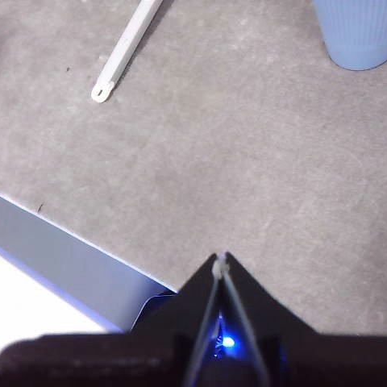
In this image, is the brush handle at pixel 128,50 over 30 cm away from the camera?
Yes
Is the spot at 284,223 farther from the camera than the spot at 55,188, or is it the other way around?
spot at 55,188
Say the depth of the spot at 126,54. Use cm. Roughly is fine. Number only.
38
